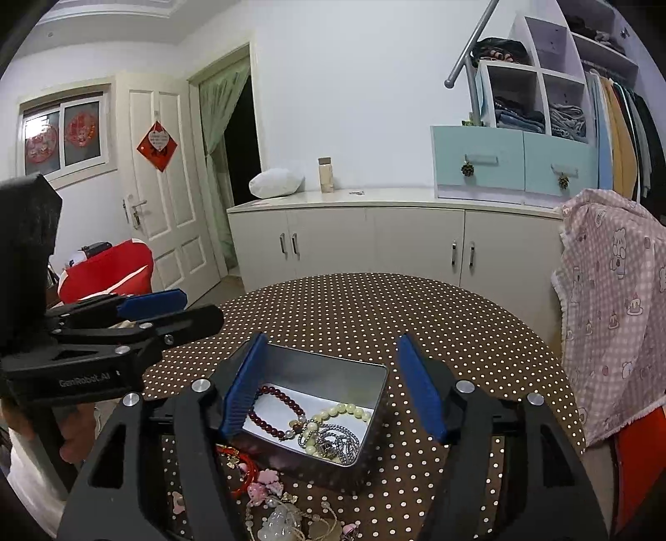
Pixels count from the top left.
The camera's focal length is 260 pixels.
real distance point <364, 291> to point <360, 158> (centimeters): 110.3
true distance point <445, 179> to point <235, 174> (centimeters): 193.4
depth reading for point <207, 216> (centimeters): 212.4
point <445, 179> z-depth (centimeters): 87.0
